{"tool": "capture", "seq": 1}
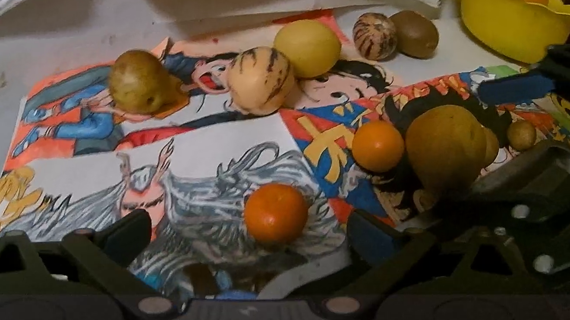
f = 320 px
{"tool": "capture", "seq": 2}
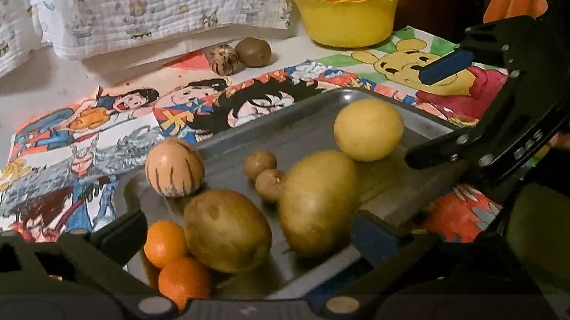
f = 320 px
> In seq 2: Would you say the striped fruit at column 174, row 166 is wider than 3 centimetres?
Yes
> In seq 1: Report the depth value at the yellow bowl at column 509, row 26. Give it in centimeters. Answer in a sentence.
The z-distance from the camera to the yellow bowl at column 509, row 26 is 27.7 centimetres.
